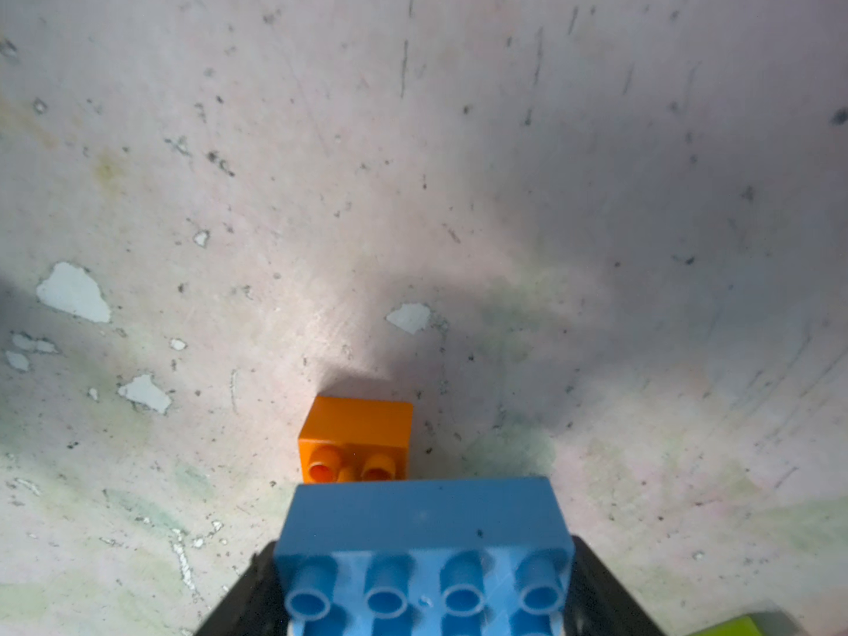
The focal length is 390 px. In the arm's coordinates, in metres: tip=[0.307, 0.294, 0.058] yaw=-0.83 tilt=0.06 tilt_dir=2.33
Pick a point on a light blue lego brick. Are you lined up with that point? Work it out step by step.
Light blue lego brick: pixel (425, 525)
Where the gripper would land: (416, 554)
Gap right in the image ≈ 0.002 m
Gap up in the image ≈ 0.016 m
Image right, in the arm's axes = (cos(yaw), sin(yaw)) = (cos(-0.83), sin(-0.83)) = (0.675, -0.738)
Image up, in the arm's axes = (-sin(yaw), cos(yaw)) = (0.738, 0.675)
Move = gap right × image right + gap up × image up = 0.002 × (0.675, -0.738) + 0.016 × (0.738, 0.675) = (0.013, 0.009) m
Goal = tip + move = (0.307, 0.294) + (0.013, 0.009) = (0.320, 0.303) m
Distance to move = √(0.013² + 0.009²) = 0.016 m
Lined up (within 0.02 m)? 0.016 < 0.02, so yes
